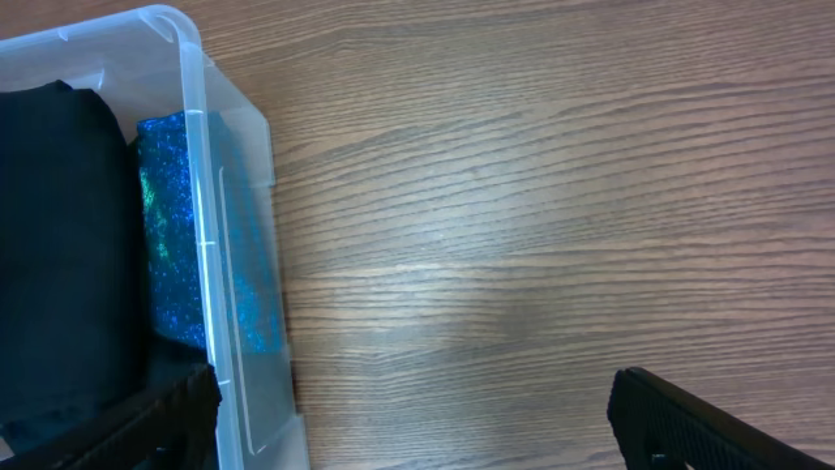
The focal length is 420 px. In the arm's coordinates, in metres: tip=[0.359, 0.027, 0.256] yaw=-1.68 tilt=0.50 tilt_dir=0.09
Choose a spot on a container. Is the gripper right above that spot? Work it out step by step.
Container: at (128, 54)
Where the gripper would land: (448, 294)
Gap right in the picture ≈ -0.217 m
Gap up in the picture ≈ 0.169 m
Picture right, in the arm's axes = (cos(yaw), sin(yaw)) = (cos(-1.68), sin(-1.68)) = (-0.109, -0.994)
Picture up, in the arm's axes = (-sin(yaw), cos(yaw)) = (0.994, -0.109)
Move = gap right × picture right + gap up × picture up = -0.217 × (-0.109, -0.994) + 0.169 × (0.994, -0.109) = (0.192, 0.197) m
New position = tip + move = (0.359, 0.027) + (0.192, 0.197) = (0.551, 0.224) m
Distance to move = √(0.192² + 0.197²) = 0.275 m
Lined up (within 0.02 m)? 0.275 ≥ 0.02, so no
